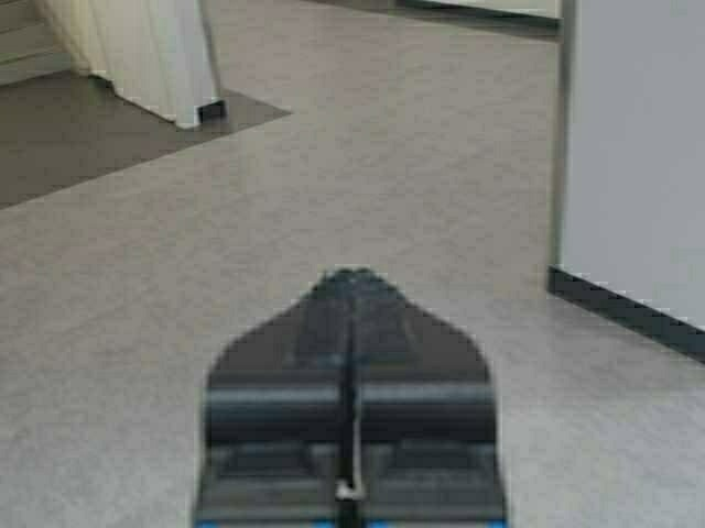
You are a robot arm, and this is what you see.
(1) If I'm looking through this camera, how far away is the surface at (646, 483)? Round it.
Solution: I'd say 147 centimeters.
(2) Distance from camera to the surface at (521, 113) minus distance to the surface at (128, 493): what is it? Round it.
Solution: About 189 centimeters.
(3) In this photo, does the surface at (132, 431) lie less than 300 centimeters from the point the shot was taken from? Answer yes or no.
Solution: Yes.
(4) Using depth, how far is the surface at (132, 431) from the surface at (128, 493)? Round it.
Solution: I'd say 20 centimeters.
(5) The surface at (342, 69) is how far from the camera? Round it.
Solution: Approximately 427 centimeters.
(6) Checking: how far is the surface at (183, 186) from my camera right now? Round it.
Solution: Maybe 294 centimeters.
(7) What's the distance from my viewpoint to the surface at (188, 28)? Round it.
Solution: 339 centimeters from the camera.
